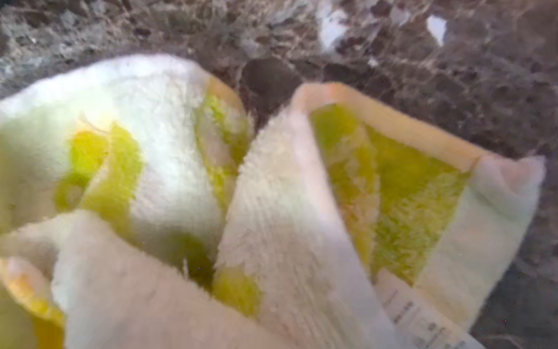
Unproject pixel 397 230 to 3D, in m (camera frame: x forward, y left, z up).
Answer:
(0.116, -0.032, -0.015)

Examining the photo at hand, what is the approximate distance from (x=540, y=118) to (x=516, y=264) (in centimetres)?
4.0

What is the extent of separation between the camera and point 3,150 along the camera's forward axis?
0.328ft

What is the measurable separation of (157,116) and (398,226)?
7.1 centimetres

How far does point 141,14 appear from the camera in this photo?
0.128 metres

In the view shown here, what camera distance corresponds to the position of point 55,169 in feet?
0.355

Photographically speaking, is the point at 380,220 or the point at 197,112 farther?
the point at 380,220

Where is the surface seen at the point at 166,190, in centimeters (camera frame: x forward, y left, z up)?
(9.0, 2.7, -0.4)

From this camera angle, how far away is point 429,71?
0.129 meters

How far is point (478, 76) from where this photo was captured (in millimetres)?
129

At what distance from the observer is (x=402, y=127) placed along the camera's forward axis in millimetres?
113

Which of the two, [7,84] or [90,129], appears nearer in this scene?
[90,129]

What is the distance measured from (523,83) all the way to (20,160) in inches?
5.76

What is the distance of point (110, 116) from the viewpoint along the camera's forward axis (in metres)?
0.095

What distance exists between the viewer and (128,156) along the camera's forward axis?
9.2 centimetres

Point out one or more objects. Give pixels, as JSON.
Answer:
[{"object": "yellow-and-white towel", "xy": [179, 312]}]
